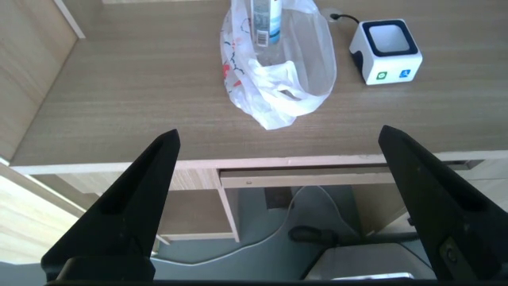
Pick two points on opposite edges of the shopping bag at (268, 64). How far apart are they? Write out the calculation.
Physical span: about 20.7 cm
Endpoints: (222, 64), (335, 64)
Span in the image = 335 - 222 = 113 px
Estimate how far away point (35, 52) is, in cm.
46.3
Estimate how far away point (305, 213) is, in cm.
106.5
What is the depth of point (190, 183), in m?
0.516
